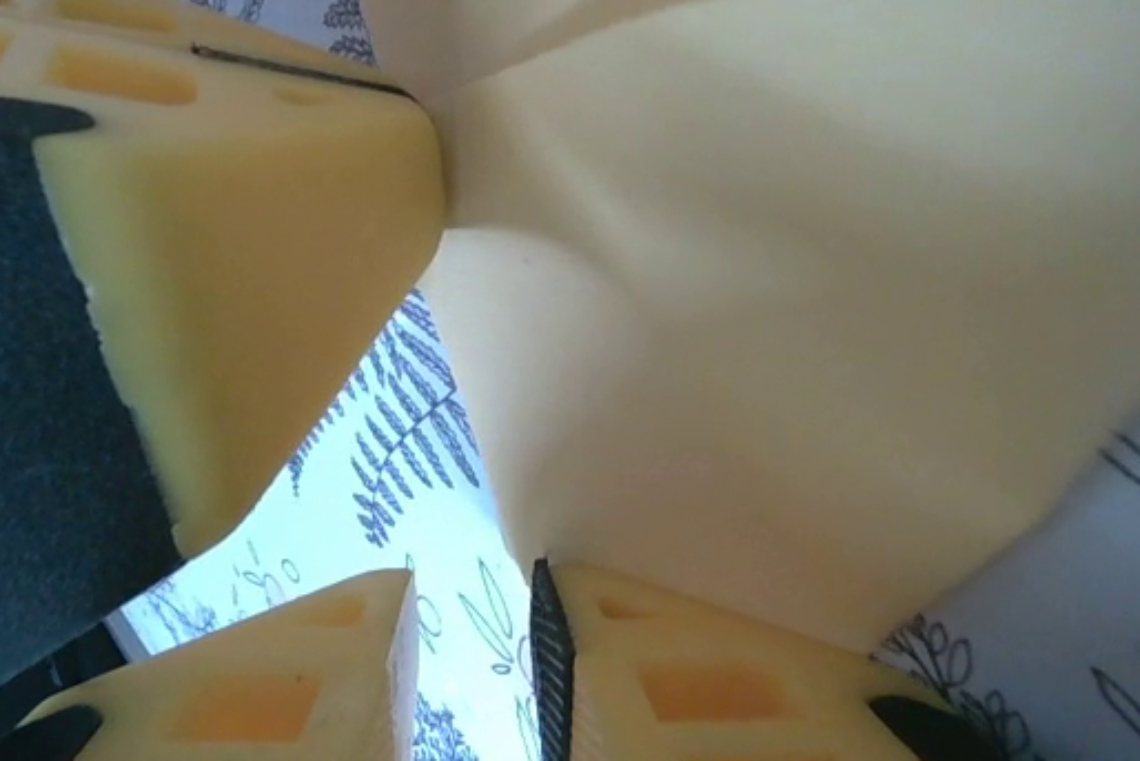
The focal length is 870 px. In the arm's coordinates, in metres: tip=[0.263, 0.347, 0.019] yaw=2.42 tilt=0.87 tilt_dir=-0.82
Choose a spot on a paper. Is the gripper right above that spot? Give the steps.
Paper: at (788, 52)
Going straight down, the gripper lands at: (539, 569)
Gap right in the image ≈ 0.024 m
Gap up in the image ≈ 0.059 m
Image right, in the arm's axes = (cos(yaw), sin(yaw)) = (cos(2.42), sin(2.42)) = (-0.751, 0.661)
Image up, in the arm's axes = (-sin(yaw), cos(yaw)) = (-0.661, -0.751)
Move = gap right * image right + gap up * image up = 0.024 * (-0.751, 0.661) + 0.059 * (-0.661, -0.751) = (-0.057, -0.028) m
Goal = tip + move = (0.263, 0.347) + (-0.057, -0.028) = (0.206, 0.319) m
Distance to move = sqrt((-0.057)^2 + (-0.028)^2) = 0.064 m
Lined up (within 0.02 m)? 0.064 >= 0.02, so no
